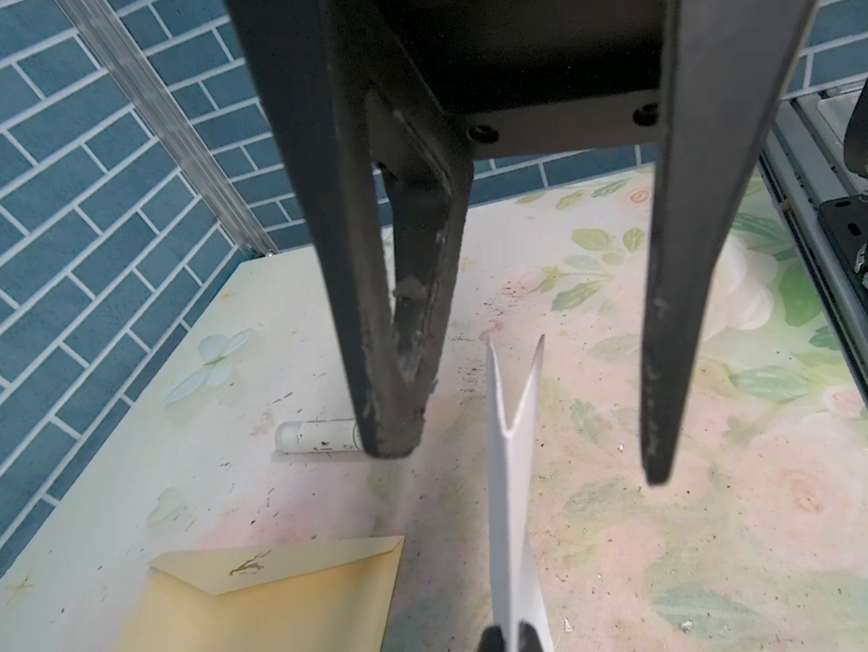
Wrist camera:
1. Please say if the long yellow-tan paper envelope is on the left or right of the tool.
left
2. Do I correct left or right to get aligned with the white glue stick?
left
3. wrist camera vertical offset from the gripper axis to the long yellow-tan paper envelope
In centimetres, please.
down 21.4 cm
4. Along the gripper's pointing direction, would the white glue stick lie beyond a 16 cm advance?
yep
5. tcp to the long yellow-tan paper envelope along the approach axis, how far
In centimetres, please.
15.2 cm
